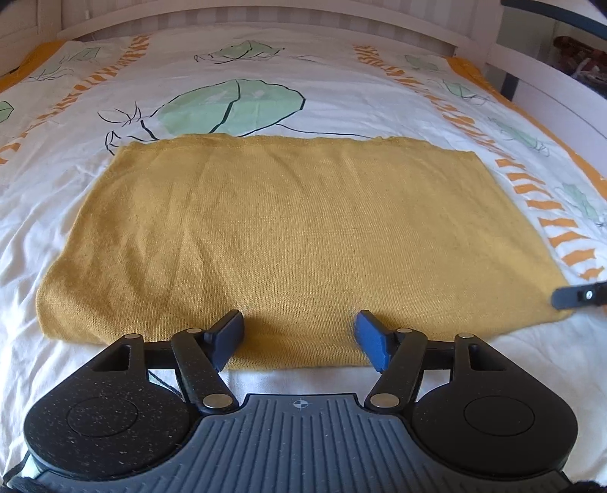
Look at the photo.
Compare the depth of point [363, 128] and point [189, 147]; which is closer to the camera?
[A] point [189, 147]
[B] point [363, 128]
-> [A]
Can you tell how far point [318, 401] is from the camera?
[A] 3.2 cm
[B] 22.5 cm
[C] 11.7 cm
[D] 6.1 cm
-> [D]
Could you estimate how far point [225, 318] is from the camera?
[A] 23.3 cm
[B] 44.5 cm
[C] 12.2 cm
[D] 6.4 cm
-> [C]
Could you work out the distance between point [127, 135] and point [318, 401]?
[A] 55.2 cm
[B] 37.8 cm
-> [B]
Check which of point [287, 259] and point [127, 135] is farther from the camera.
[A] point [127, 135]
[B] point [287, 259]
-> [A]
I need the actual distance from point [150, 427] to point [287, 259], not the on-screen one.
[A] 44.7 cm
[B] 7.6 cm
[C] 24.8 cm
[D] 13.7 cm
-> [D]
